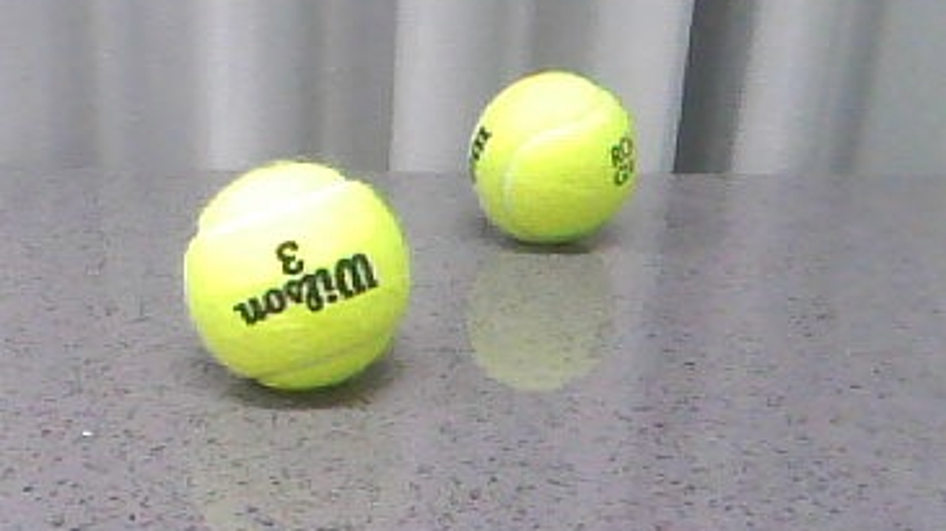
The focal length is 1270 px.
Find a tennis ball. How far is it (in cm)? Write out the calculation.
Pixel: (553, 143)
Opposite edges: (552, 73), (552, 242)
Size in the image = 242 − 73 = 169 px
Real size ≈ 6.3 cm
Distance from the camera = focal length × real size / size in the image = 1270 × 6.3 / 169 = 47.3 cm
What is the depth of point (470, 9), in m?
0.585
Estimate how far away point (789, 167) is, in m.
0.623
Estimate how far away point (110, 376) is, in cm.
39.0
